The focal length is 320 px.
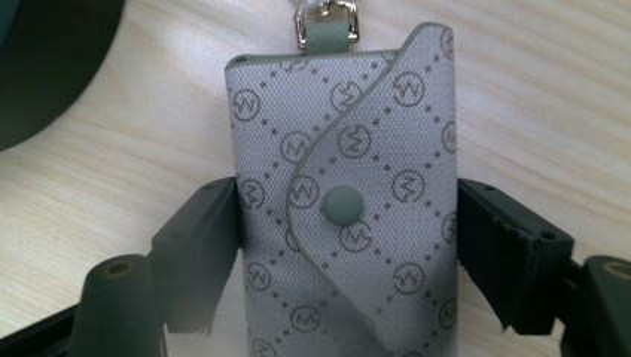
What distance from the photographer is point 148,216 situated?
11.3 cm

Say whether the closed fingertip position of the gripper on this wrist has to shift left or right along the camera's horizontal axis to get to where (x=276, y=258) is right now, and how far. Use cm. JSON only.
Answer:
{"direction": "left", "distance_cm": 2.0}

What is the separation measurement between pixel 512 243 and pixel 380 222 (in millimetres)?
29

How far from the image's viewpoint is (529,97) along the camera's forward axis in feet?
0.34

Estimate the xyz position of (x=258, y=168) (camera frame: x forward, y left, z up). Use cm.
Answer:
(8.9, 1.5, 0.3)

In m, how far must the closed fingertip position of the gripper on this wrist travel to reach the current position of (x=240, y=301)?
0.05

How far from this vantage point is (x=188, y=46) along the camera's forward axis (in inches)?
4.15

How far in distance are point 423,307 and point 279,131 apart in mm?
61

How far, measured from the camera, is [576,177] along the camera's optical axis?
0.10m

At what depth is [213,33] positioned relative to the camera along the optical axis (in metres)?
0.10

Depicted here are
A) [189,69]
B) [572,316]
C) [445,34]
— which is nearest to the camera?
[572,316]

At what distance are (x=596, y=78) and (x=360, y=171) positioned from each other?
0.08 meters

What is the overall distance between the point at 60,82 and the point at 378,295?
0.371 feet

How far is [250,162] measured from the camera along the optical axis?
0.293ft

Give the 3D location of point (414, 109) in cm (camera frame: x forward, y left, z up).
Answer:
(8.0, -2.5, 1.7)

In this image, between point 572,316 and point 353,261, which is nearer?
point 572,316

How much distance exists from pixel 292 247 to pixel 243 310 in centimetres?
4.4

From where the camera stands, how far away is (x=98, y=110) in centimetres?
10.9

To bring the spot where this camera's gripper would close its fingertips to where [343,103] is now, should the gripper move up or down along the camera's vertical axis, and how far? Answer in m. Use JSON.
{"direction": "up", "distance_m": 0.026}

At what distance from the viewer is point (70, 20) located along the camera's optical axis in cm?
8.9

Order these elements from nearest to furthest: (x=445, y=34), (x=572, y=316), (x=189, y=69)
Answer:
(x=572, y=316)
(x=445, y=34)
(x=189, y=69)

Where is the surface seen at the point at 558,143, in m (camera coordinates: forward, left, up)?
(0.104, -0.079, 0.011)

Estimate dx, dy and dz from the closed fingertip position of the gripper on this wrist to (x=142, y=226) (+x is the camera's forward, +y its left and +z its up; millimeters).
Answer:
(1, 70, -11)

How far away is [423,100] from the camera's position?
81 millimetres

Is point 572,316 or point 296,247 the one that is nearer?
point 572,316

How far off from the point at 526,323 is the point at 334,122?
60 millimetres
